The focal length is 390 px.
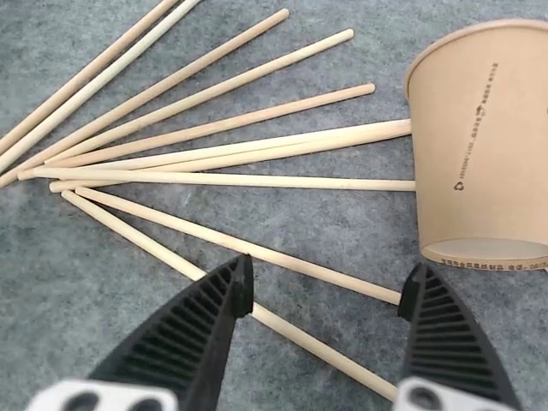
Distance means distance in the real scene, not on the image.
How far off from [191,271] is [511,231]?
123 mm

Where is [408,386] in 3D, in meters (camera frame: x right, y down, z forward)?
(0.029, 0.039, 0.082)

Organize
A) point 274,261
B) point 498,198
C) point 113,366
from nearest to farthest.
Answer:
point 113,366 → point 498,198 → point 274,261

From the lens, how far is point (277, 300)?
0.556 feet

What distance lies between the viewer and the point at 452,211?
14.1 centimetres

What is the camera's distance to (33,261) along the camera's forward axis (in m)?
0.178

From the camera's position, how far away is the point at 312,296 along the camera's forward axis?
0.559 feet

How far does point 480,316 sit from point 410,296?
5.9 cm

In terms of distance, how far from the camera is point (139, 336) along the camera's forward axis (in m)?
0.085

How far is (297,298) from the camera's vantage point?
0.170 m

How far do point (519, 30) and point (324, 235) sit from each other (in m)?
0.108

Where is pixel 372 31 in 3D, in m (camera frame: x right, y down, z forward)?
(0.062, -0.104, 0.238)

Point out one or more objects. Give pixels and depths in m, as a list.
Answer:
- fan (223,153): 0.196 m

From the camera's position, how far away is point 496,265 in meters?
0.153

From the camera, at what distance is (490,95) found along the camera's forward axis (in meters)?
0.141

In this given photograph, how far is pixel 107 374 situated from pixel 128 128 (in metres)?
0.153

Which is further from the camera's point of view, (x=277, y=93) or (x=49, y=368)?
(x=277, y=93)

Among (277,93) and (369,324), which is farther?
(277,93)
